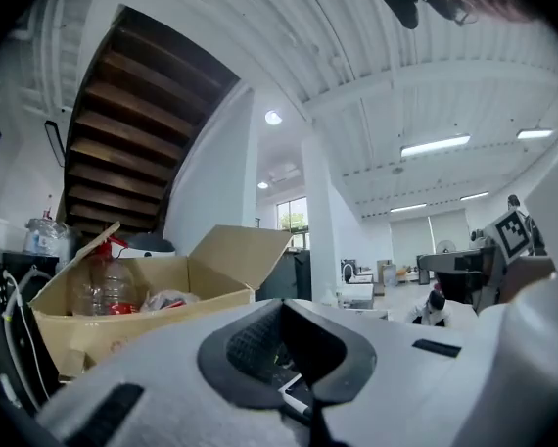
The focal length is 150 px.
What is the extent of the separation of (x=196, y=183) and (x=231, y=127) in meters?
0.623

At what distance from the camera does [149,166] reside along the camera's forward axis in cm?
124.8

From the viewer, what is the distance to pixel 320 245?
4.467 feet

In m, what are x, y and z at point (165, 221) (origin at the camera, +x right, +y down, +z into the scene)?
(-1.680, -0.043, 1.891)

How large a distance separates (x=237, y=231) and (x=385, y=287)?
5.724 m

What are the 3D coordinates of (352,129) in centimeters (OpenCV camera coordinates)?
(105.3, -134.9, 178.7)

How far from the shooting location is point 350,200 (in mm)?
3943

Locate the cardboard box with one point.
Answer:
[144, 306]

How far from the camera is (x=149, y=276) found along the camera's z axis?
0.571m

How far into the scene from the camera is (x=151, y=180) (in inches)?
55.60

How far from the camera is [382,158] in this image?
7.574 feet

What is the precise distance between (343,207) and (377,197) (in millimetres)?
1318

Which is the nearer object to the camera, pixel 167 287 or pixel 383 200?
pixel 167 287

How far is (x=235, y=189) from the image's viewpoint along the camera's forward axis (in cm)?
86.0

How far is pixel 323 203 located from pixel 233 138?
1002mm

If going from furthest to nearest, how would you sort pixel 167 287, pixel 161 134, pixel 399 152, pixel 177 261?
pixel 399 152, pixel 161 134, pixel 177 261, pixel 167 287

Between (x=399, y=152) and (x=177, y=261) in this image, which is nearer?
(x=177, y=261)

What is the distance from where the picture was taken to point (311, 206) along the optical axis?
150.1cm
